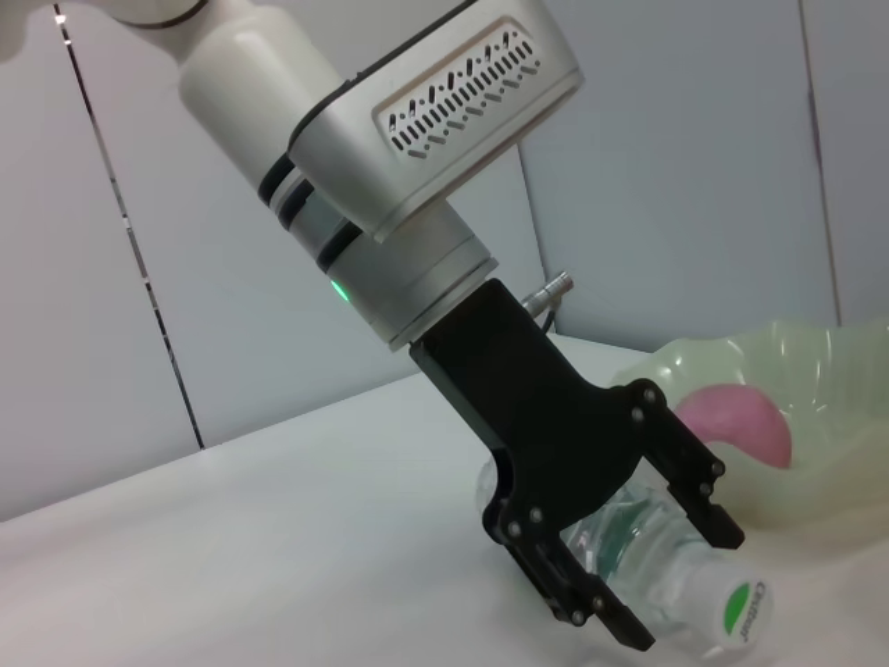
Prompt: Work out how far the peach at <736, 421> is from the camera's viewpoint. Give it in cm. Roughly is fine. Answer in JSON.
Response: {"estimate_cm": 46}

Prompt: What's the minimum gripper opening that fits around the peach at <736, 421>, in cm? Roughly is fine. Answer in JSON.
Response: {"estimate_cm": 6}

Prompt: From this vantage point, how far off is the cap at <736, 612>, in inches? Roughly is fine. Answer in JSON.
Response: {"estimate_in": 13}

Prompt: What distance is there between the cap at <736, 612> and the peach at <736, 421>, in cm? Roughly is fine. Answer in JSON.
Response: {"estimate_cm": 15}

